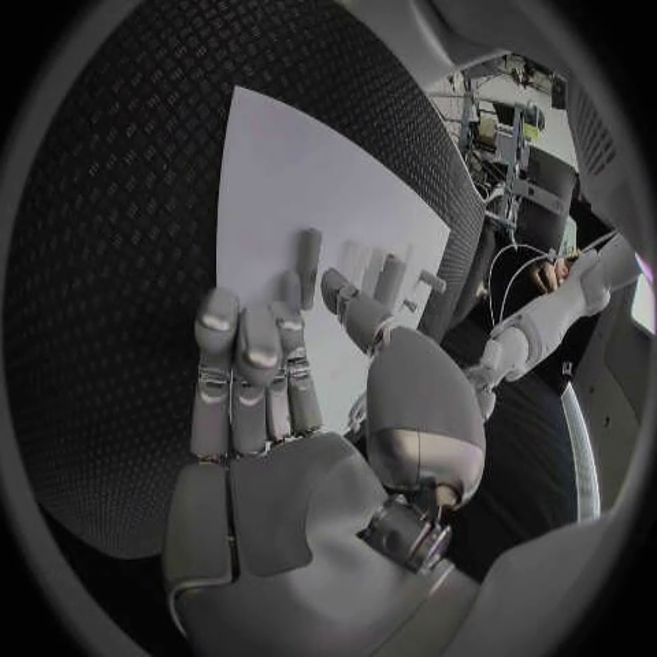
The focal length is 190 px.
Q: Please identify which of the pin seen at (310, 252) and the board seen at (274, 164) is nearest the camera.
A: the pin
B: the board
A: B
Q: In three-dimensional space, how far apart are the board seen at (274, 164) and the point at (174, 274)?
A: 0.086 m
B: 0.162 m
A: A
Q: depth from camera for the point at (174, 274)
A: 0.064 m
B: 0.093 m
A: B
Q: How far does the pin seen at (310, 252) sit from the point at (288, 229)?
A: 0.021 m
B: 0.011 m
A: A
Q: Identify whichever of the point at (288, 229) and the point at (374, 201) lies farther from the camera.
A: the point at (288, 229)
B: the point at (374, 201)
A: B
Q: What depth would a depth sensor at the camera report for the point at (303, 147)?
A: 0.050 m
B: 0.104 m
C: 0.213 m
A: B
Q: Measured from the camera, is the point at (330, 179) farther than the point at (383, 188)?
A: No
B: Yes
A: A
